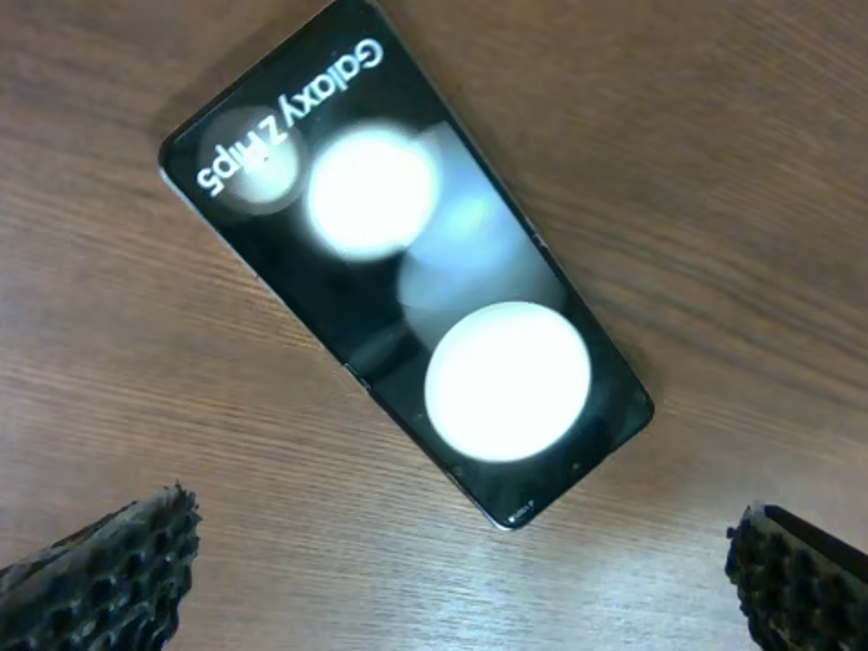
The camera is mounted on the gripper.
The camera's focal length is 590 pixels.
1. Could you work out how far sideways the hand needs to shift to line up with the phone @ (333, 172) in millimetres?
39 mm left
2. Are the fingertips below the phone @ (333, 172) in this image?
yes
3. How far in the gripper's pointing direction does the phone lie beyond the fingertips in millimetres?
93 mm
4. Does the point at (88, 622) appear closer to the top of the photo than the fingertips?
no
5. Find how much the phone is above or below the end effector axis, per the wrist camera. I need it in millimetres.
39 mm up
